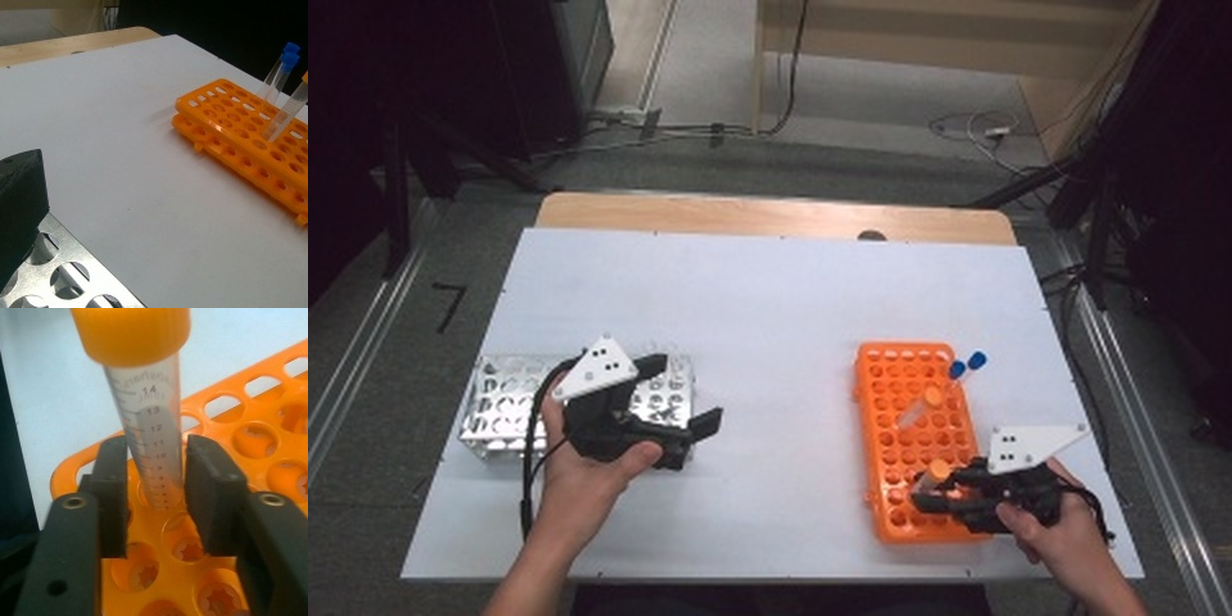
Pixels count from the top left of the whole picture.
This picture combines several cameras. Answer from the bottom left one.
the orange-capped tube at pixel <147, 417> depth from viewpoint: 6.6 cm
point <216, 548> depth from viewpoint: 8.2 cm
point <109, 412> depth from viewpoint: 21.0 cm
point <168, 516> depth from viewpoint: 10.0 cm
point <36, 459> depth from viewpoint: 19.6 cm
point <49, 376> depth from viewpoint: 24.4 cm
